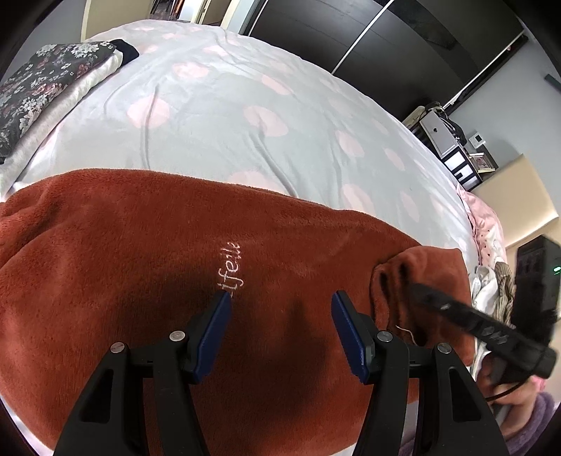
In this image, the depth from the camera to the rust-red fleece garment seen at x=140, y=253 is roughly 119 millimetres.
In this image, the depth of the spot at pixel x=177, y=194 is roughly 150 millimetres.
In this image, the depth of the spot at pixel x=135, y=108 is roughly 202 millimetres.
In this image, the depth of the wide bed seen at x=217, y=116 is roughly 254 millimetres.
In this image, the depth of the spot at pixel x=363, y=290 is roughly 190 millimetres.
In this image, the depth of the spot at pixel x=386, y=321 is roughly 182 millimetres.
